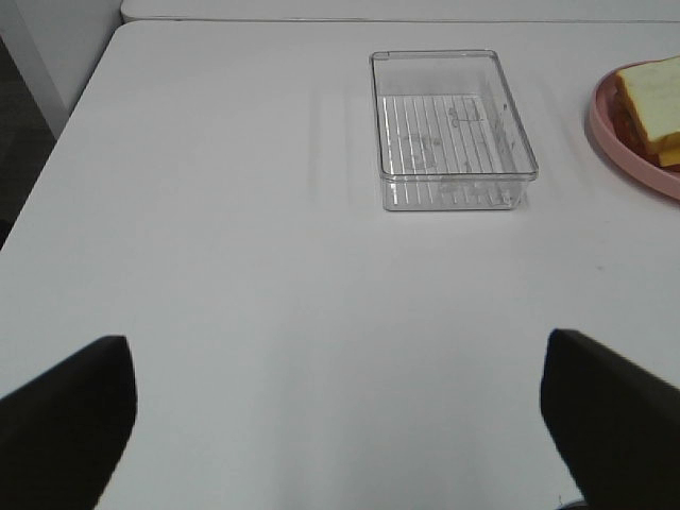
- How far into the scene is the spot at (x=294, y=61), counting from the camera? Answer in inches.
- It's roughly 24.8 inches from the lens.
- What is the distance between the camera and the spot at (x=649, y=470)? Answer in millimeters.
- The depth is 85 millimeters.
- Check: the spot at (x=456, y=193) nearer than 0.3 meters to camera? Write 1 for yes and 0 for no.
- 0
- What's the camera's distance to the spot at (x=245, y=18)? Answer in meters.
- 0.691 meters from the camera.
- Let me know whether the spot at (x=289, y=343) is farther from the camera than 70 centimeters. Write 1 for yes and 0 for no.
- 0
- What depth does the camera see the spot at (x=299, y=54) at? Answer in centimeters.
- It's roughly 64.0 centimeters from the lens.
